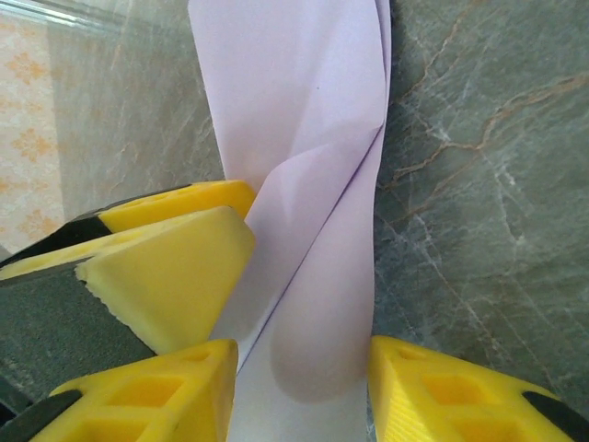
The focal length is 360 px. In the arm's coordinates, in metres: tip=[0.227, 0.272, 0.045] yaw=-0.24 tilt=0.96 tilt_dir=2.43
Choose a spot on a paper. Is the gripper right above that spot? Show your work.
Paper: pixel (322, 276)
Spot straight below the gripper: (354, 333)
Error right in the picture ≈ -0.011 m
Error up in the picture ≈ 0.016 m
Picture right, in the arm's axes = (cos(yaw), sin(yaw)) = (cos(-0.24), sin(-0.24)) = (0.971, -0.238)
Picture up, in the arm's axes = (-sin(yaw), cos(yaw)) = (0.238, 0.971)
Move = error right × picture right + error up × picture up = -0.011 × (0.971, -0.238) + 0.016 × (0.238, 0.971) = (-0.007, 0.018) m
Target = tip + move = (0.227, 0.272) + (-0.007, 0.018) = (0.220, 0.290) m
Distance to move = √((-0.007)² + 0.018²) = 0.019 m
Lined up (within 0.02 m)? 0.019 < 0.02, so yes
